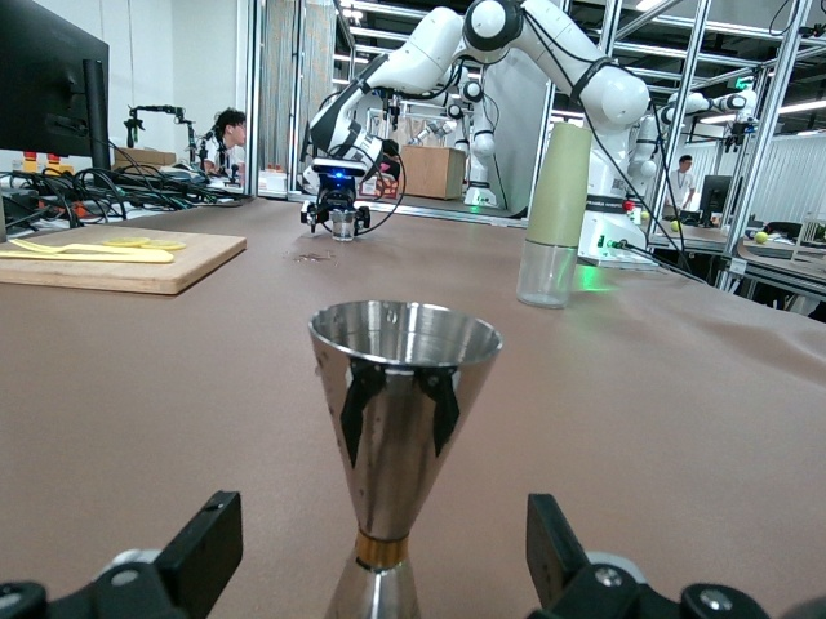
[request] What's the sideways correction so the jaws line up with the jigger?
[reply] 7 mm right.
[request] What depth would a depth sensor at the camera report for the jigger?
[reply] Roughly 117 mm.
